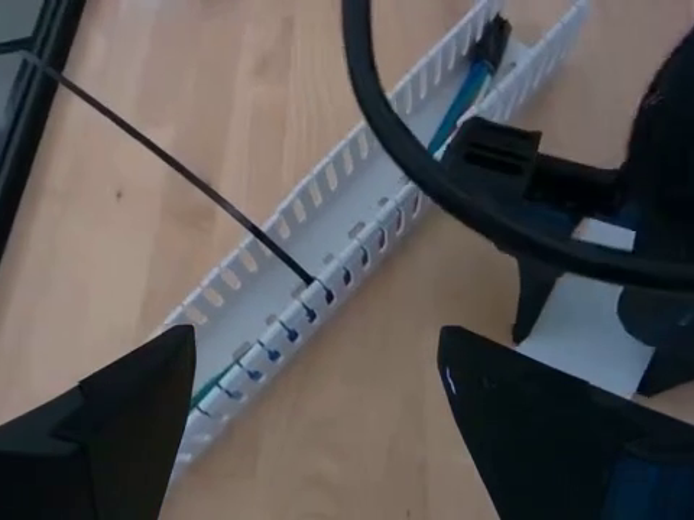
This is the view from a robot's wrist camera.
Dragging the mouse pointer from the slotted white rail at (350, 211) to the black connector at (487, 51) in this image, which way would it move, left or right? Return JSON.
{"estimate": "right"}
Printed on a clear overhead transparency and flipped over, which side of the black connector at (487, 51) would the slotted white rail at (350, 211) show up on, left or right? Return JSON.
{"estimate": "right"}
